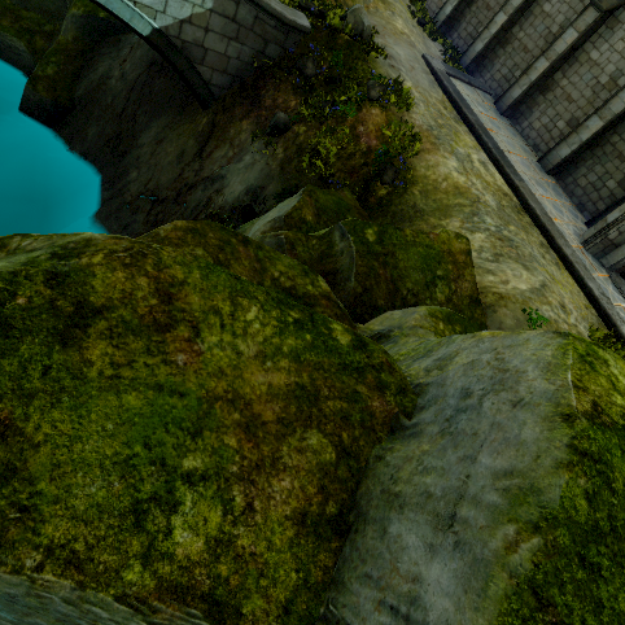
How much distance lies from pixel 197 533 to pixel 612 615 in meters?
2.31

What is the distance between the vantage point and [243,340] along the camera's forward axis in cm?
337

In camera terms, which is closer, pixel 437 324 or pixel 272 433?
pixel 272 433

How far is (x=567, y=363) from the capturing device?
2905mm

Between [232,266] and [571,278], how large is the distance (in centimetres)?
1059

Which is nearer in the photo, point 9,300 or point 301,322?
point 9,300

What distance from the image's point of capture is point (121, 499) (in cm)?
245

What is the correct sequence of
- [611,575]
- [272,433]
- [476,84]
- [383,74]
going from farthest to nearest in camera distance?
[476,84] → [383,74] → [272,433] → [611,575]

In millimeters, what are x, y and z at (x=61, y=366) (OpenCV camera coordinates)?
(-1594, 345, 2651)

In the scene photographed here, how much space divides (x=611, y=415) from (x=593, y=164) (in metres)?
16.2

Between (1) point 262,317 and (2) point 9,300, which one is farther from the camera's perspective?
(1) point 262,317

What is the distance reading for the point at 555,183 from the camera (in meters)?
15.7

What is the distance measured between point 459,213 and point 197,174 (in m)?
8.19

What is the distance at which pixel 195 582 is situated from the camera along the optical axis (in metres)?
2.40

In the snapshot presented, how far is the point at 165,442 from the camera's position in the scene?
8.89ft

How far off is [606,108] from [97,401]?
18.1m

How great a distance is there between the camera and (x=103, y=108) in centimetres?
1546

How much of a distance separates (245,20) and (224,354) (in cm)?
1207

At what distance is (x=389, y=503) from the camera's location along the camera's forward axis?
2.81 meters

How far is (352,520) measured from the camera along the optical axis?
2923mm

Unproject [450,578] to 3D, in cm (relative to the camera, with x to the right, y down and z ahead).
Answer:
(76, 147, 224)

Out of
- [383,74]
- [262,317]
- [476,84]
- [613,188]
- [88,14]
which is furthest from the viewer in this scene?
[476,84]

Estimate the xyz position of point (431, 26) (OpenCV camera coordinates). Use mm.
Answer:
(5367, -12885, 19051)
